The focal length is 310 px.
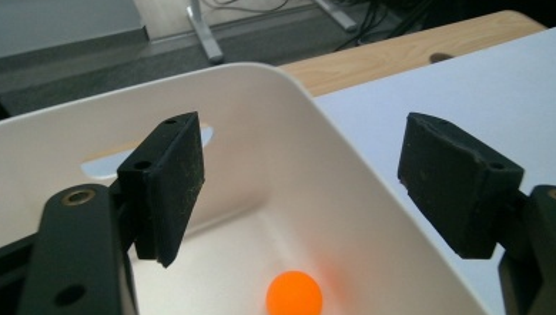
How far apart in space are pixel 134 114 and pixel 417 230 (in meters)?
0.159

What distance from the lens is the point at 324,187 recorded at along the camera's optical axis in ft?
0.616

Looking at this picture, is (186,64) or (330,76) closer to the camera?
(330,76)

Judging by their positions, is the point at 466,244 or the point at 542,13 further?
the point at 542,13

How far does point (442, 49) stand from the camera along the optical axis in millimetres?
513

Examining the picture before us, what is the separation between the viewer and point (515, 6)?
49.54 inches

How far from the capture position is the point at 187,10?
73.36 inches

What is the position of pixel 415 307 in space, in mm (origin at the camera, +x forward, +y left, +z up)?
(141, -64, -69)

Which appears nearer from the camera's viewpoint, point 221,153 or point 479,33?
point 221,153

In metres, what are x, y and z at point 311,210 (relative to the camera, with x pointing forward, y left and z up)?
(0.216, -0.023, -0.037)

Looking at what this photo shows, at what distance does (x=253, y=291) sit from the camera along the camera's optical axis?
242 millimetres

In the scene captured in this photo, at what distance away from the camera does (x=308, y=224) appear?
230mm

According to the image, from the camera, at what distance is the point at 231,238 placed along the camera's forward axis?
26.8 cm

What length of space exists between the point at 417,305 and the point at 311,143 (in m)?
0.098

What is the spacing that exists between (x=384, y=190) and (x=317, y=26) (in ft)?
6.164

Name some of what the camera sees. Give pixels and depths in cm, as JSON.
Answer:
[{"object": "orange ball", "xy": [294, 301], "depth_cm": 23.2}, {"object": "white bin", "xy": [351, 183], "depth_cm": 15.9}]

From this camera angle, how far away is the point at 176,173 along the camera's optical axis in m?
0.089

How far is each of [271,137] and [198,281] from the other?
13.0 centimetres
